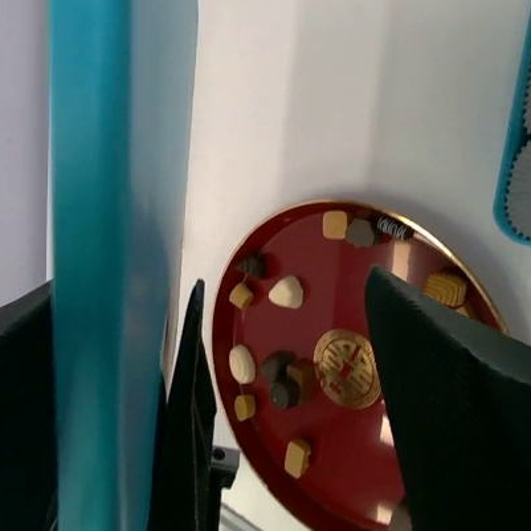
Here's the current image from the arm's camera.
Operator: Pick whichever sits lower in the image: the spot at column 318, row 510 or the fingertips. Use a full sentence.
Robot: The spot at column 318, row 510 is lower in the image.
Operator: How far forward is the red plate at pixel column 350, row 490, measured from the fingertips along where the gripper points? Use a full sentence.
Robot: The forward offset of the red plate from the gripper's fingertips along the approach axis is 2.3 cm.
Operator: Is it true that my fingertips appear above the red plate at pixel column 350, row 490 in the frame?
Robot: Yes.
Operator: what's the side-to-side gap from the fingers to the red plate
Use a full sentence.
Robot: Compared with the fingertips, the red plate sits off to the side by 10.2 cm to the right.
